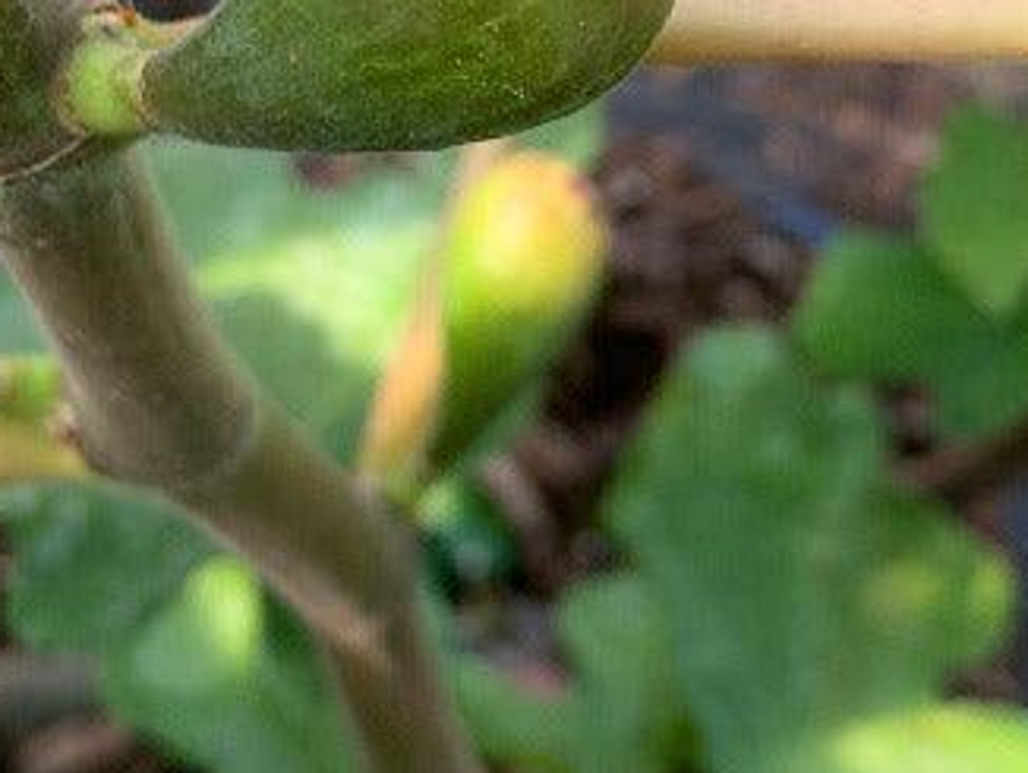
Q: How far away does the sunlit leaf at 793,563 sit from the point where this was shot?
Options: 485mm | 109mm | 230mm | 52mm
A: 485mm
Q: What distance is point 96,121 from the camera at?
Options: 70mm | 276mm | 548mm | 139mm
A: 276mm
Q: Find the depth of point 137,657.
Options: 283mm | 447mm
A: 447mm
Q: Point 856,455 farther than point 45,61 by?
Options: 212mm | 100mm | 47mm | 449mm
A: 212mm
